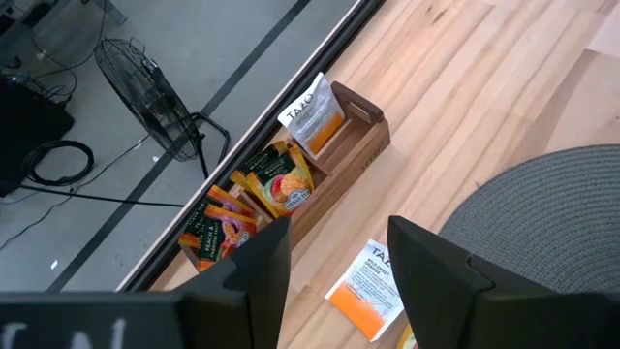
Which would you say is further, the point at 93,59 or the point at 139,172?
the point at 93,59

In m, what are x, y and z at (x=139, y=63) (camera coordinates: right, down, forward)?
(-0.622, -0.408, 1.116)

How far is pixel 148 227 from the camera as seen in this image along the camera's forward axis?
1.43m

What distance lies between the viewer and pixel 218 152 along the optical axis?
4.878 ft

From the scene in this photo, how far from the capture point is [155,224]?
56.28 inches

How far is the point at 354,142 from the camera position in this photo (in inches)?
14.40

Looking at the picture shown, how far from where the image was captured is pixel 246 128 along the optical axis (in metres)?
1.49

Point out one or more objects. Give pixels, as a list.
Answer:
- wooden tray [345,145]

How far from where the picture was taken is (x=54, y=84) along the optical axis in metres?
2.04

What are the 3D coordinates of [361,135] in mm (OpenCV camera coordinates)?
(57, -49, 366)

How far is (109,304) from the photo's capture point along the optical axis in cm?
3.4

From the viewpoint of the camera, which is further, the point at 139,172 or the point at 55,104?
the point at 55,104

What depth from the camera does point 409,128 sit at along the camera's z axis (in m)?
0.36

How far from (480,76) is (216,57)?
5.410ft

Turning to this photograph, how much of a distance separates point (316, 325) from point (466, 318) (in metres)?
0.28

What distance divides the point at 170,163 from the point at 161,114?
1.138 feet

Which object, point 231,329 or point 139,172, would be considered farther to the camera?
point 139,172
